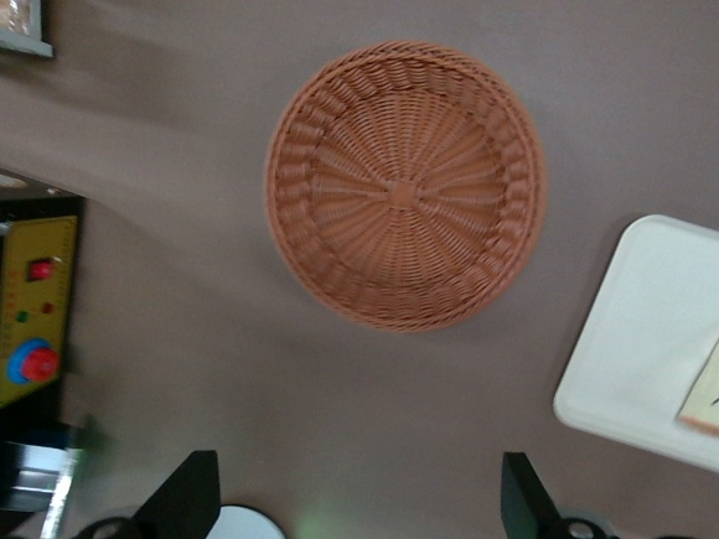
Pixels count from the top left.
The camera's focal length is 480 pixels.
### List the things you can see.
A woven basket, a white tray with a pale piece on it, a yellow control panel with buttons, and my dark gripper fingers.

### Fingertips to the basket located at <407, 187>: how far? Answer in a sentence.
Distance is 0.413 metres.

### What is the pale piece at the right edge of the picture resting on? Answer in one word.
Tray

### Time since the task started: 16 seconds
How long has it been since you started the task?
16 seconds

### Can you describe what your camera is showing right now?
I'm looking at a grey-brown surface with a round woven basket on it, part of a white tray to the right, and a yellow and black control panel on the left.

